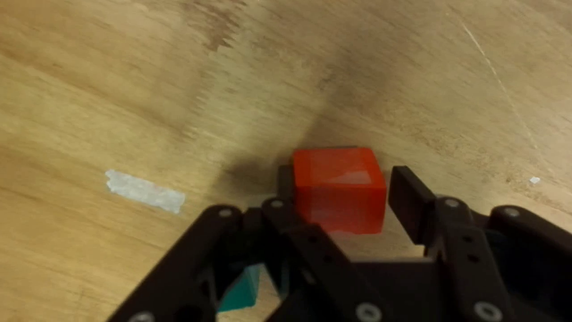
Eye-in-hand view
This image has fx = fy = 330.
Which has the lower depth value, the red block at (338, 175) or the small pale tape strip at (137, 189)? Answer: red block
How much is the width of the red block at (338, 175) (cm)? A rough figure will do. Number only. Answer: 4
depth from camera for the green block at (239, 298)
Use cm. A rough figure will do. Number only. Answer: 15
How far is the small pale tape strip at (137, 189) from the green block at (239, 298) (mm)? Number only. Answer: 77
